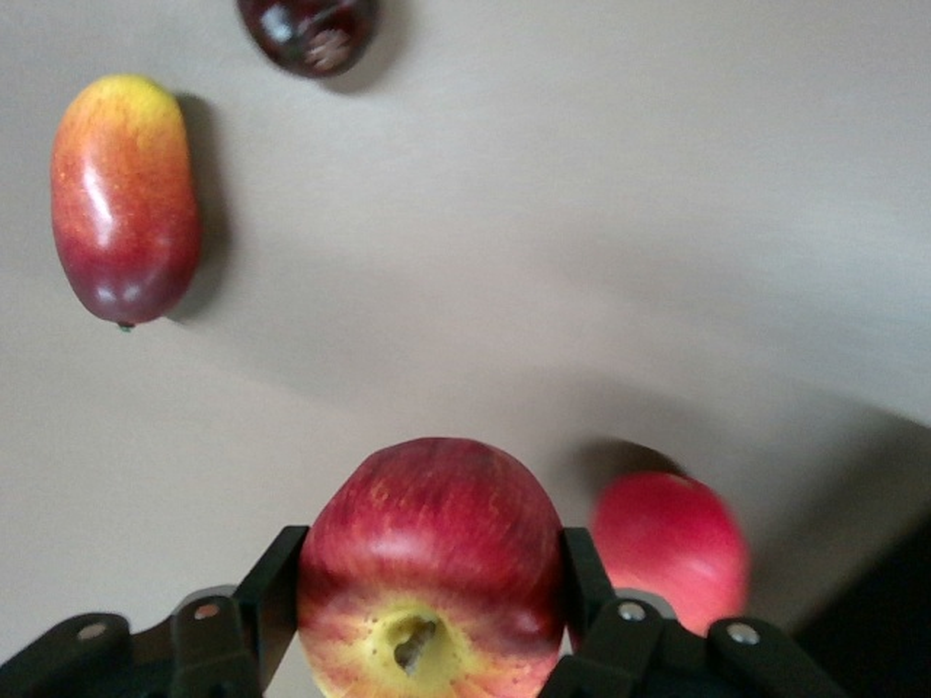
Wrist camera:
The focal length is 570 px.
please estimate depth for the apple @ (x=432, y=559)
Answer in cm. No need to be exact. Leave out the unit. 12
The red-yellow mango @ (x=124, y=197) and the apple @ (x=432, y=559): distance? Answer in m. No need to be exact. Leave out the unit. 0.23
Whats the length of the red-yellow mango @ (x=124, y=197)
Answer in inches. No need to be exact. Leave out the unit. 5
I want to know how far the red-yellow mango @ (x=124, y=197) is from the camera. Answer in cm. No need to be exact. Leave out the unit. 26
